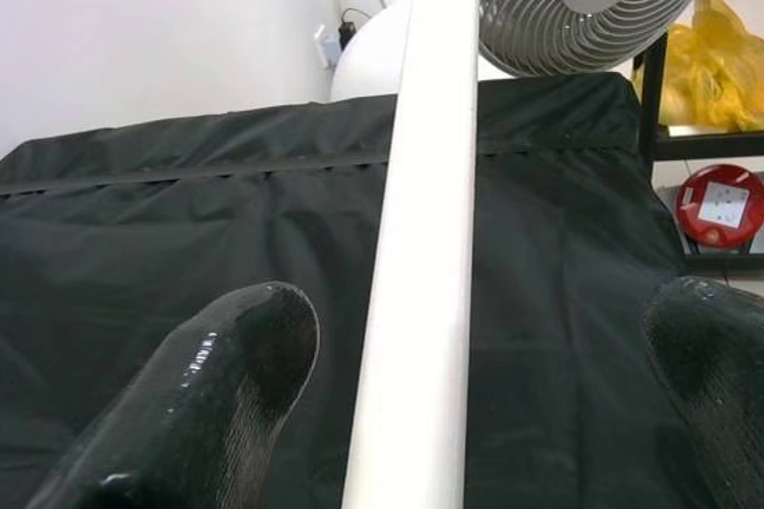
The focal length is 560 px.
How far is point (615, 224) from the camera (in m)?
0.341
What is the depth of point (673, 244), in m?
0.324
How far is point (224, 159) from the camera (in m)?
0.451
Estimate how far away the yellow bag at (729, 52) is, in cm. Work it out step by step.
Actual size ≈ 21.4 cm
Endpoints: (721, 132), (734, 9)
Size in the image = √((734 − 721)² + (132 − 9)²) = 124 px
Distance = focal length × actual size ÷ size in the image = 560 × 21.4 ÷ 124 = 96.6 cm
